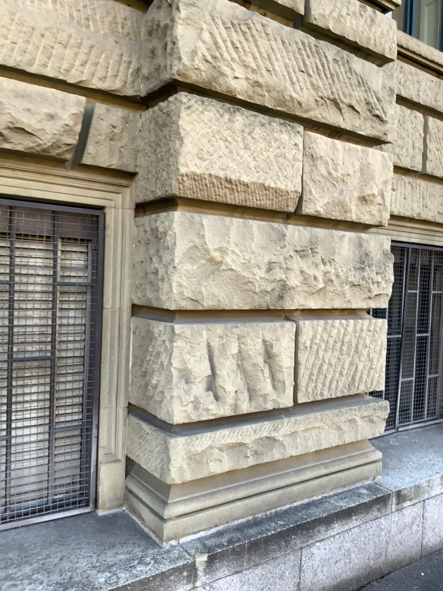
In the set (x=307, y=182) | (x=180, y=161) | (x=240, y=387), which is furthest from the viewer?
(x=307, y=182)

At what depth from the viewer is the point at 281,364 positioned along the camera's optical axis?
256cm

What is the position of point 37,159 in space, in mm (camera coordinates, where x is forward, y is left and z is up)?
(2199, 822, 580)

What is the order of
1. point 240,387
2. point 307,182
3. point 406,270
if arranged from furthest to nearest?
point 406,270 → point 307,182 → point 240,387

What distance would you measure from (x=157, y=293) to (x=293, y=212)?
86 cm

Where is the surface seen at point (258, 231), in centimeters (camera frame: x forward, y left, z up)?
(241, -19, 29)

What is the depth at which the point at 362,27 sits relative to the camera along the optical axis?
2.87m

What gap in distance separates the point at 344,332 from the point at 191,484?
1.20 meters

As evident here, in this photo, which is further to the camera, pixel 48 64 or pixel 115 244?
pixel 115 244

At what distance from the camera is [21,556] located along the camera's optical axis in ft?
6.77

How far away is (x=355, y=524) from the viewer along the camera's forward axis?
9.05 ft

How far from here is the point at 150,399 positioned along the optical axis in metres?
2.32

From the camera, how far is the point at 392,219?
148 inches

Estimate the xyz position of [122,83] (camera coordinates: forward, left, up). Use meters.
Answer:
(2.38, 0.48, 1.00)

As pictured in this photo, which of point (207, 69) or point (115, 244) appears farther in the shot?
point (115, 244)

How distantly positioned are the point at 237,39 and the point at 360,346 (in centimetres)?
181

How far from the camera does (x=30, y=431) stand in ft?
8.07

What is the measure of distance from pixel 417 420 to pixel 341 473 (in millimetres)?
1867

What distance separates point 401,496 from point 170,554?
155 cm

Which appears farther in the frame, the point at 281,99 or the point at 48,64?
the point at 281,99

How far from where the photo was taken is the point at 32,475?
2477 mm

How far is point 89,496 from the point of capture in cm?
258

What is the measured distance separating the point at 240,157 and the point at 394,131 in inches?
72.2
